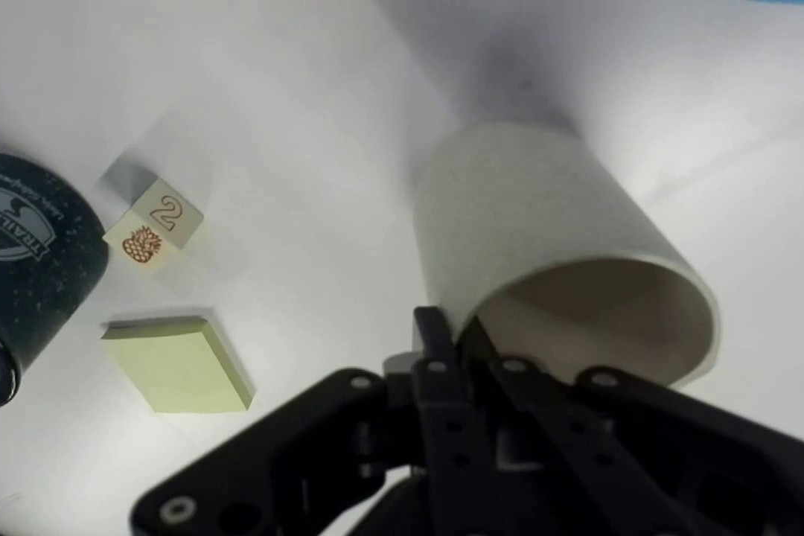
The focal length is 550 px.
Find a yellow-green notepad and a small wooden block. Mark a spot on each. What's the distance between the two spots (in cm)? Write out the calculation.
Yellow-green notepad: pixel (173, 358), depth ≈ 35.8 cm
Small wooden block: pixel (150, 235), depth ≈ 25.6 cm
Offset across the image ≈ 7.7 cm
Depth offset = 35.8 - 25.6 = 10.2 cm
Total distance = sqrt(offset across the image^2 + depth offset^2) = sqrt(7.7^2 + 10.2^2) = 12.8 cm
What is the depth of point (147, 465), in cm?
48.8
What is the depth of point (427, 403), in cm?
10.7
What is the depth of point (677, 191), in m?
0.230
